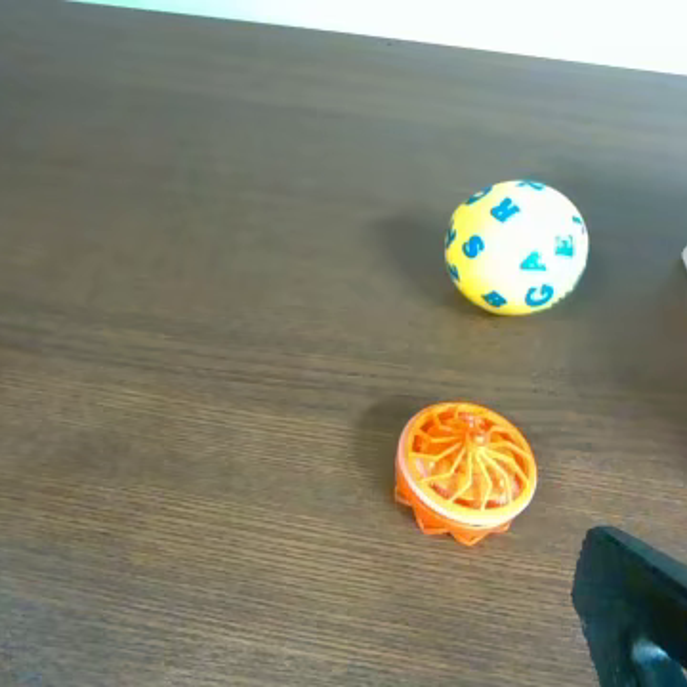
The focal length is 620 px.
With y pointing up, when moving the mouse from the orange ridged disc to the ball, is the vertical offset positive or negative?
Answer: positive
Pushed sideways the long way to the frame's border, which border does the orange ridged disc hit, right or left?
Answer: left
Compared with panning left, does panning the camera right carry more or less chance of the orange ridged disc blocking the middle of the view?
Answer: more
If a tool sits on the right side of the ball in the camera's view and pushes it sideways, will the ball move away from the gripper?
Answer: no
